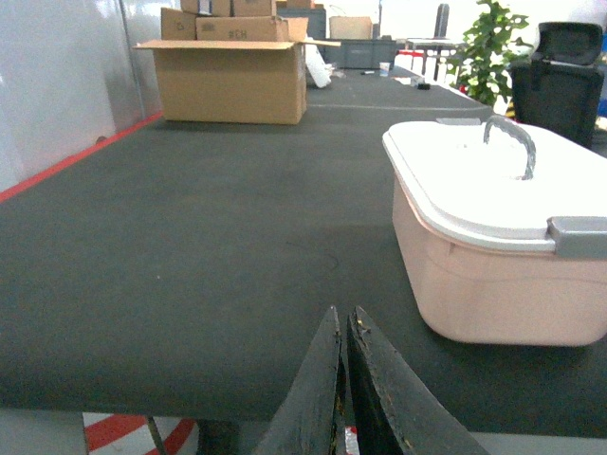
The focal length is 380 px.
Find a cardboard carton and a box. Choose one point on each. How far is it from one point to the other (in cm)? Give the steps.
Cardboard carton: pixel (213, 28), depth ≈ 115.4 cm
Box: pixel (177, 24), depth ≈ 117.1 cm
Offset in the image plane ≈ 11.8 cm
Depth offset = 117.1 - 115.4 = 1.7 cm
Total distance = √(offset in the image plane² + depth offset²) = √(11.8² + 1.7²) = 11.9 cm
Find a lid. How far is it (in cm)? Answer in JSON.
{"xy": [487, 190], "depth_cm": 34.7}
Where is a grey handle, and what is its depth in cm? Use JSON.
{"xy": [508, 127], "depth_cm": 41.5}
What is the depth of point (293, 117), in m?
1.230
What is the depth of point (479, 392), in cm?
36.5
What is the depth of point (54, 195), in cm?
73.9
